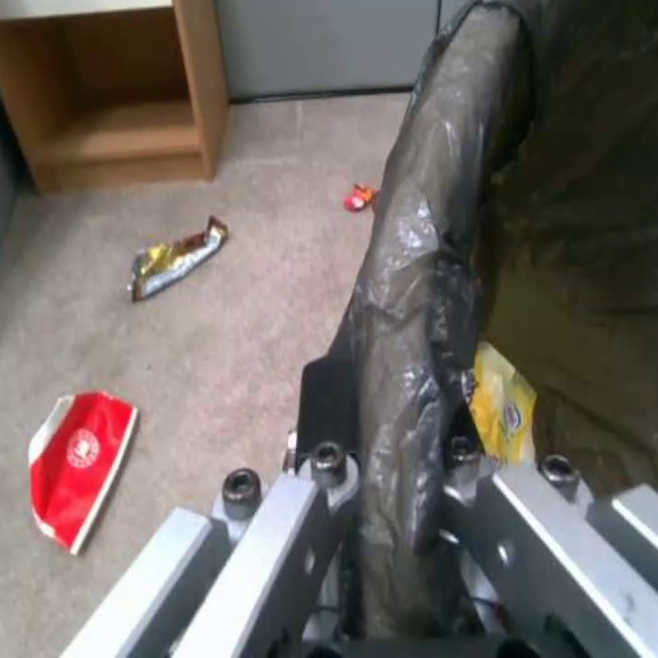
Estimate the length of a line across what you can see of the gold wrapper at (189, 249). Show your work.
Actual size: about 19.2 cm
Opposite edges: (129, 282), (228, 229)
Size in the image = sqrt((228 - 129)^2 + (282 - 229)^2) = 112 px
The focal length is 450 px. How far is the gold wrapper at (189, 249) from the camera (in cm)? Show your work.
Depth = focal length * actual size / size in the image = 450 * 19.2 / 112 = 77.1 cm
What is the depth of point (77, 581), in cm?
49.7
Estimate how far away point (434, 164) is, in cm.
12.4
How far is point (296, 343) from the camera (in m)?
0.694
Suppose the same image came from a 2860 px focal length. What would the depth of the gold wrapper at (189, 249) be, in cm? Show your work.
Depth = focal length * actual size / size in the image = 2860 * 19.2 / 112 = 490.3 cm
